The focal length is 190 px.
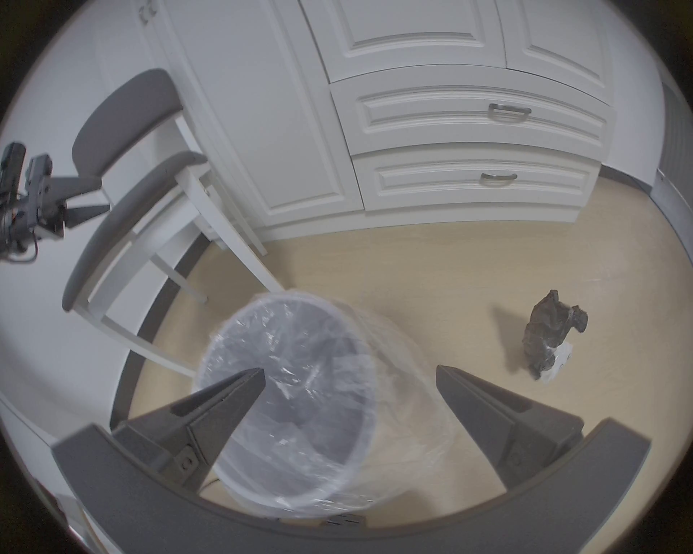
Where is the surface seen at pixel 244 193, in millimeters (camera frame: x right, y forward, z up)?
(-357, 575, 295)

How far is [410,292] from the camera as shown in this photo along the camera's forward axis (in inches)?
17.77

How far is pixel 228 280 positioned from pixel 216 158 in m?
0.468

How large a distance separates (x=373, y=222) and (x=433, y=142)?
0.312 meters

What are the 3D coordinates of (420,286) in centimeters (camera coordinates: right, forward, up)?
(18.8, 45.3, -2.2)

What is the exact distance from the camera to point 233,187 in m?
0.556

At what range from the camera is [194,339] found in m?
0.557

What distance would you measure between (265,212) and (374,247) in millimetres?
419

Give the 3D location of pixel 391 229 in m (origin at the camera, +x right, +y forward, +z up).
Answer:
(0.153, 0.609, 0.162)

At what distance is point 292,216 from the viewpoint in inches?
24.91

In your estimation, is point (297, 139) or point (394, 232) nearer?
point (297, 139)

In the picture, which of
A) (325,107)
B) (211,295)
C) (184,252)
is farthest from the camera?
(184,252)

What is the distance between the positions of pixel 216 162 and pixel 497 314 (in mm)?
904

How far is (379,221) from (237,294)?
57.3 centimetres

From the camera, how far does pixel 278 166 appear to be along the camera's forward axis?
48.2 cm

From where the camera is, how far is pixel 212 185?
0.470m

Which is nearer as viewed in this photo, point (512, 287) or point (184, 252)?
point (512, 287)

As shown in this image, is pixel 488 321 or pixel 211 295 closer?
pixel 488 321

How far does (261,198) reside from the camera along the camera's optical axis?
23.13 inches

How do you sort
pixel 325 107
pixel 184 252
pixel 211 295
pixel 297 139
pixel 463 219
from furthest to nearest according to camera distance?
pixel 184 252 → pixel 211 295 → pixel 463 219 → pixel 297 139 → pixel 325 107

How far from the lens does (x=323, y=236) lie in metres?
0.686

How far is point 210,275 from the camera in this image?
0.773 meters

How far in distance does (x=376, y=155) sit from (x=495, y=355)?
0.535 metres
